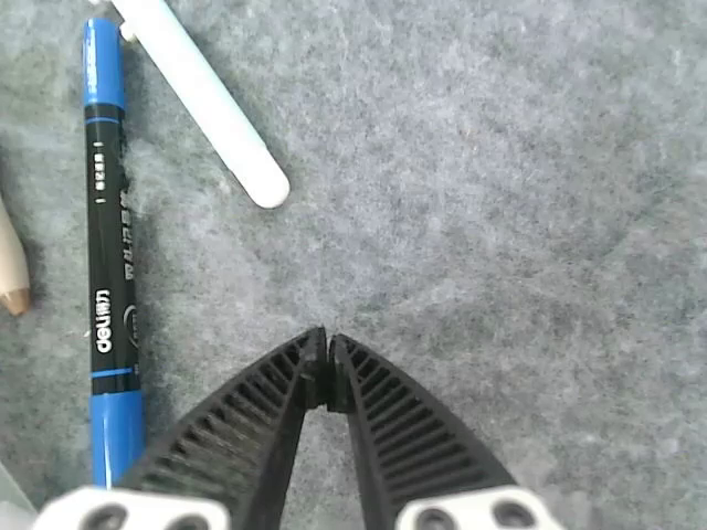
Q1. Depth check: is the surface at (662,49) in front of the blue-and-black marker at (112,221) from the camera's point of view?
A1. no

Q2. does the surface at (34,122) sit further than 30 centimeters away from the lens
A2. no

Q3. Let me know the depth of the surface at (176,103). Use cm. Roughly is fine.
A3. 16

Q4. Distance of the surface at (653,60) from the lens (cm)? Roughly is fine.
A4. 17

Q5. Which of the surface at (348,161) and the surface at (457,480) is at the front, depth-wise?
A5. surface at (457,480)

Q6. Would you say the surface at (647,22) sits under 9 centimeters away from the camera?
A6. no

